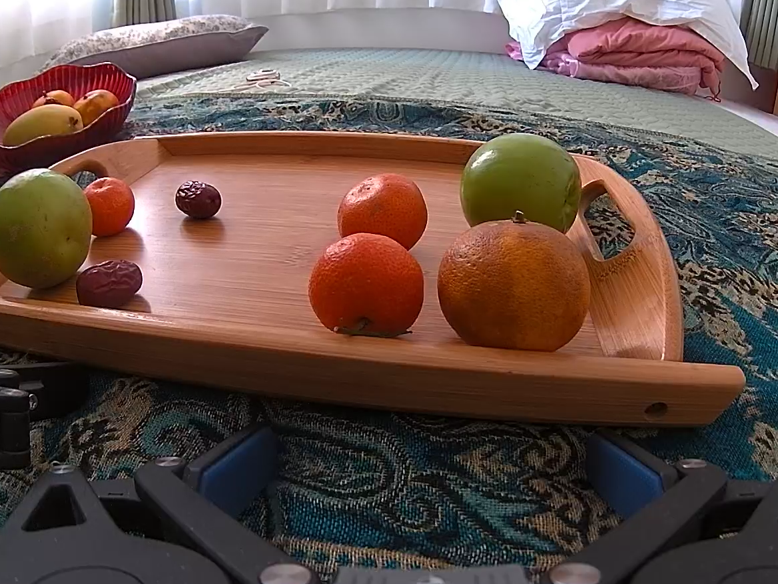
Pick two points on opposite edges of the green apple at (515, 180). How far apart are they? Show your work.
Physical size ≈ 5.6 cm
Endpoints: (462, 177), (580, 185)
Apparent size = √((580 - 462)² + (185 - 177)²) = 118 px
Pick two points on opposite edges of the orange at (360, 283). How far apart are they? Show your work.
Physical size ≈ 3.9 cm
Endpoints: (309, 280), (423, 288)
Apparent size = √((423 - 309)² + (288 - 280)²) = 114 px
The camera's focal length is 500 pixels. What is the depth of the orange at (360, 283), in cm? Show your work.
Depth = focal length × physical size / apparent size = 500 × 3.9 / 114 = 17.1 cm
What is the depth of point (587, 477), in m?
0.137
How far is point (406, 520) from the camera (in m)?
0.127
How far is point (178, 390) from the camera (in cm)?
15.7
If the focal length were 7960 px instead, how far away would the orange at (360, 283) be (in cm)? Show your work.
Depth = focal length × physical size / apparent size = 7960 × 3.9 / 114 = 272.3 cm
